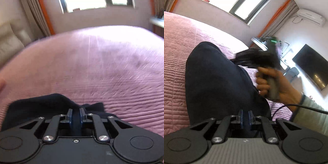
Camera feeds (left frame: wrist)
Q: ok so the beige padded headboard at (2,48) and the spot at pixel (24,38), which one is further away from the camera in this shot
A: the spot at pixel (24,38)
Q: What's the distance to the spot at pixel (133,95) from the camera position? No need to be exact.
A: roughly 9 inches
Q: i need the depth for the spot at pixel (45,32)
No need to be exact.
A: roughly 69 inches
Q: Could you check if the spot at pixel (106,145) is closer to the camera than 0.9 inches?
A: nope
